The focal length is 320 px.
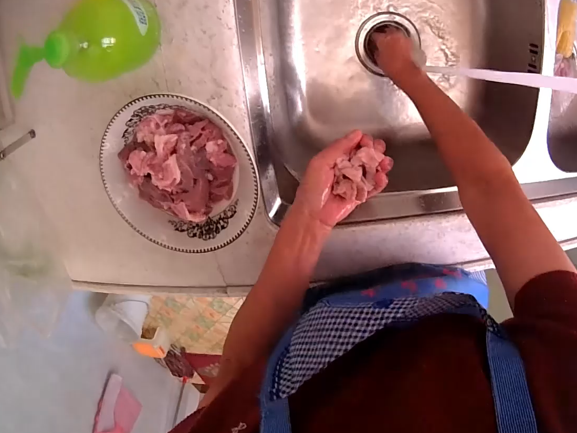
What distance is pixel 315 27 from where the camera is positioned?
45.1 cm

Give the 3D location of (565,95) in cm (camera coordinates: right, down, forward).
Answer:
(51.0, -21.6, 40.4)

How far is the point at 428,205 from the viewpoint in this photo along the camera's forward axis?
0.469 meters

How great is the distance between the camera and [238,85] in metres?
0.309

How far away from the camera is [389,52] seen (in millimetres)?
409

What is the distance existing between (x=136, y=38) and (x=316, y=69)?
1.080 feet

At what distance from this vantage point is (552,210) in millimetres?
369

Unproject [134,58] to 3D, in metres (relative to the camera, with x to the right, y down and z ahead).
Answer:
(-0.156, -0.145, 0.261)

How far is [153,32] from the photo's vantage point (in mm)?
255

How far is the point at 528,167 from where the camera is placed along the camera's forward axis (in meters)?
0.371

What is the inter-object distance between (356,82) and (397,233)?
0.269 metres

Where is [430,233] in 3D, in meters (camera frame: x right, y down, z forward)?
(0.187, 0.026, 0.399)

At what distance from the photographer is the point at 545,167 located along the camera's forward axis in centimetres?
36.7

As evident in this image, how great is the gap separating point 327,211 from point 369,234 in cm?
8.4

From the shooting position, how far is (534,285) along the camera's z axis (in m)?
0.196
